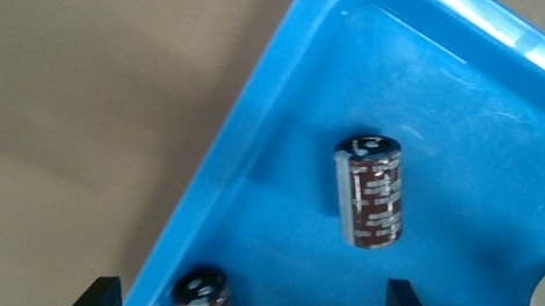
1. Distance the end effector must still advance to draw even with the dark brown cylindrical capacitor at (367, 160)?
3.1 centimetres more.
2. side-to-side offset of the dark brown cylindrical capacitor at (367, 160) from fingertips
It comes to 4.6 centimetres to the right.
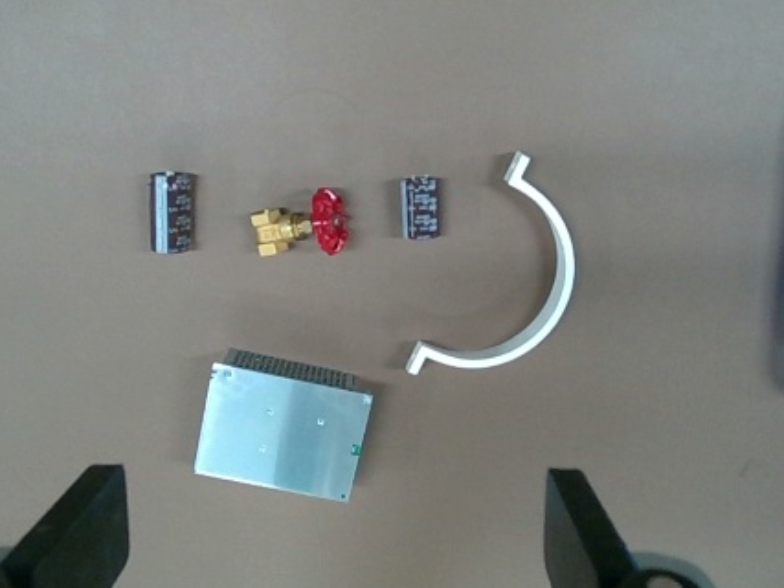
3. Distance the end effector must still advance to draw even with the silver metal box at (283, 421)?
39.8 centimetres more.
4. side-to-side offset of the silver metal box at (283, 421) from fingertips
It comes to 6.8 centimetres to the left.
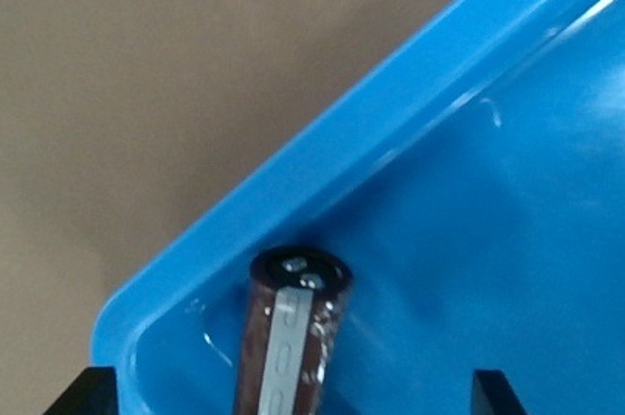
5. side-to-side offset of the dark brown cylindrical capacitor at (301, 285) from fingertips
It comes to 0.2 centimetres to the right.
